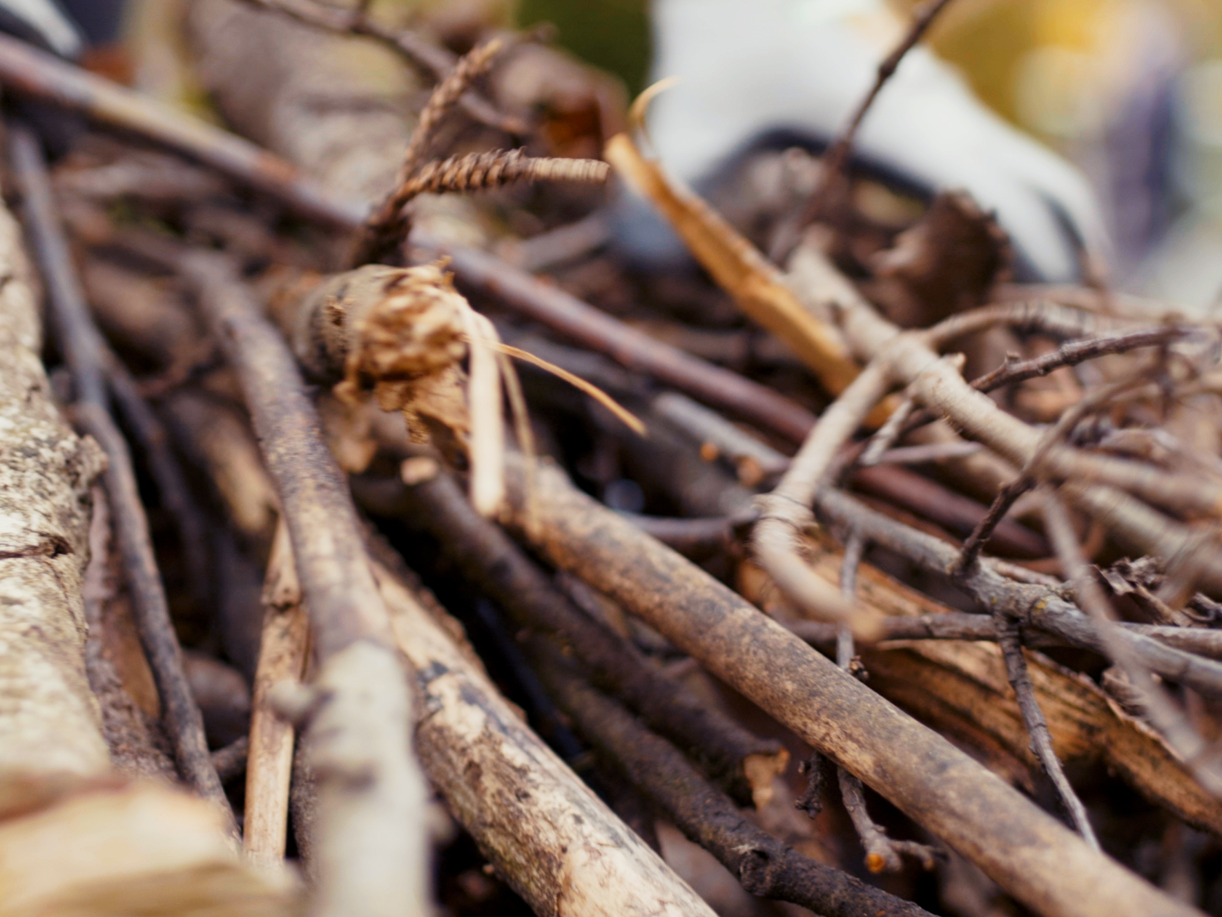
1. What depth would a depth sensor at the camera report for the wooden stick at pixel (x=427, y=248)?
53.3 cm
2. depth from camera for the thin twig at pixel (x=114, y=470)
46.5 cm
